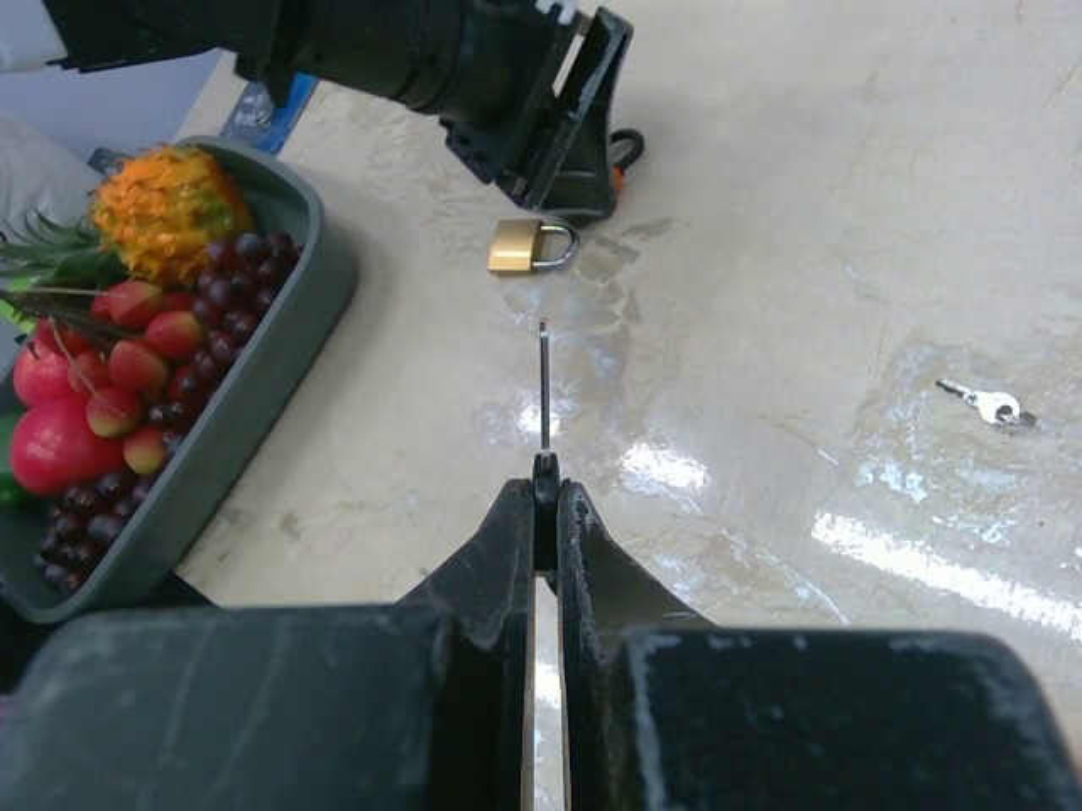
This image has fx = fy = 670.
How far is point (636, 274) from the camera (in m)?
0.395
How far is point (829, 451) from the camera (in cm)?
31.8
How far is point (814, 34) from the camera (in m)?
0.397
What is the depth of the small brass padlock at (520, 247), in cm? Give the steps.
True span ~ 5.5 cm
Endpoints: (491, 247), (575, 247)
Apparent span = 575 - 491 = 84 px
Depth = focal length * true span / apparent span = 670 * 5.5 / 84 = 43.9 cm
